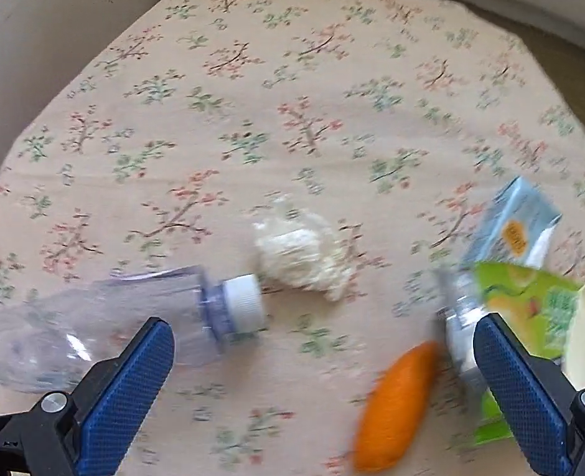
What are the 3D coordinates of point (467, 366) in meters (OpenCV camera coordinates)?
(0.090, 0.068, 0.177)

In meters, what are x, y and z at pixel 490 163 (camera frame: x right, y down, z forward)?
(0.169, -0.063, 0.294)

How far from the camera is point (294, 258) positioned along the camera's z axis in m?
0.231

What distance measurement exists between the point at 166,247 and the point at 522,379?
0.235 meters

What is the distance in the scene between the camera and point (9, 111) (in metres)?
0.400

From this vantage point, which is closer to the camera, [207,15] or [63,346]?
[63,346]

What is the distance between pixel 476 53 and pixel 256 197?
30.1 centimetres

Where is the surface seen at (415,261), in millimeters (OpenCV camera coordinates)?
(86, 17, 261)

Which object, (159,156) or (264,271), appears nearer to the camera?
(264,271)

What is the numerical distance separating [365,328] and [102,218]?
0.207 m

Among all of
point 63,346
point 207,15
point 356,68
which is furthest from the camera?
point 207,15

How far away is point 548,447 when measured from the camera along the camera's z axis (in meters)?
0.059

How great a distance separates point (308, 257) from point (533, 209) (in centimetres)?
17.2

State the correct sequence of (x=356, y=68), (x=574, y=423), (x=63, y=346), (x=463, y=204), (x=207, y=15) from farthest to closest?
(x=207, y=15)
(x=356, y=68)
(x=463, y=204)
(x=63, y=346)
(x=574, y=423)

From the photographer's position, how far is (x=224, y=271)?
255 millimetres

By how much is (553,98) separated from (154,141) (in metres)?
0.419

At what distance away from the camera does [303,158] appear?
0.959 ft

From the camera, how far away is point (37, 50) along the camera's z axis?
41.6cm

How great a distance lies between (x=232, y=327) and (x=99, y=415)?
13.8cm

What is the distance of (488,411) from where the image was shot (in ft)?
0.539

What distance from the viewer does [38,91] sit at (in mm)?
449

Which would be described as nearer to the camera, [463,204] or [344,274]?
[344,274]

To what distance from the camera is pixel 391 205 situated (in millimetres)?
278
